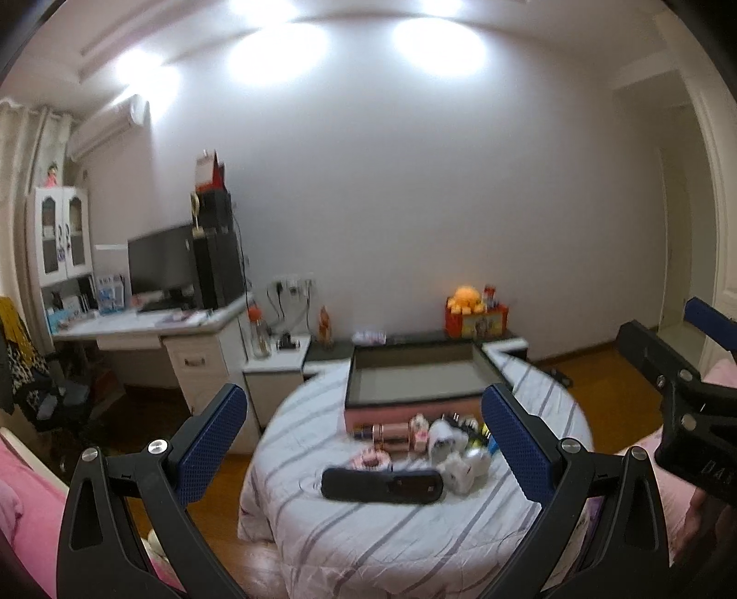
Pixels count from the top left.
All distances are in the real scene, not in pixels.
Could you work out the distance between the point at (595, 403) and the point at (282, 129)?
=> 8.1 ft.
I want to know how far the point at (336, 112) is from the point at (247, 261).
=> 3.3 ft.
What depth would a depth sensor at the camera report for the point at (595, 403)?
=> 4.0 ft.
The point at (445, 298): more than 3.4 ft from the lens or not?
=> Yes.
